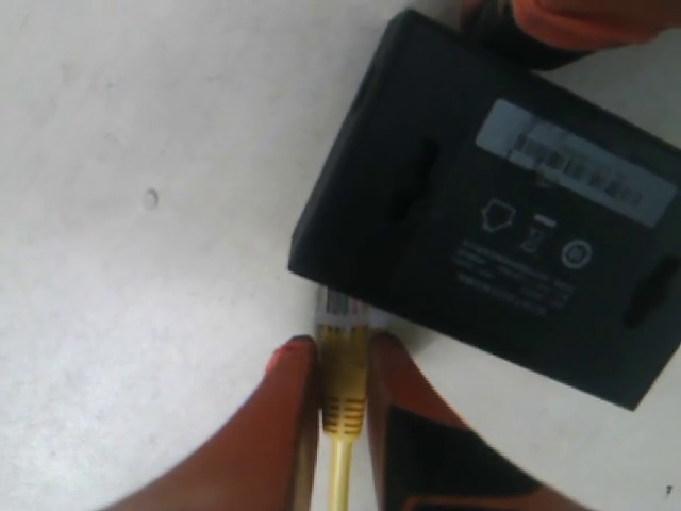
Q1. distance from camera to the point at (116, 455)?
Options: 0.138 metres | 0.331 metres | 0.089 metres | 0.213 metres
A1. 0.138 metres

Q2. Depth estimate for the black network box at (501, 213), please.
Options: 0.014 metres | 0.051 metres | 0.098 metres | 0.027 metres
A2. 0.098 metres

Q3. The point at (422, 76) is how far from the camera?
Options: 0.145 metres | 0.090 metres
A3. 0.090 metres

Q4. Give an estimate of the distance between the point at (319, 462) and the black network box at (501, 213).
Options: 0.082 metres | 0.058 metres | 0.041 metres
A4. 0.082 metres

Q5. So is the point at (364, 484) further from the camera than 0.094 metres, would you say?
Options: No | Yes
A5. Yes

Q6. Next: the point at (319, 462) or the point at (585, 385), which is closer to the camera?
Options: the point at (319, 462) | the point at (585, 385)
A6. the point at (585, 385)

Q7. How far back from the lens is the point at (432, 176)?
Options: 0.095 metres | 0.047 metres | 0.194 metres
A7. 0.095 metres

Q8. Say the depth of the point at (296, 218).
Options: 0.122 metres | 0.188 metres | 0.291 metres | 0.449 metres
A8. 0.122 metres

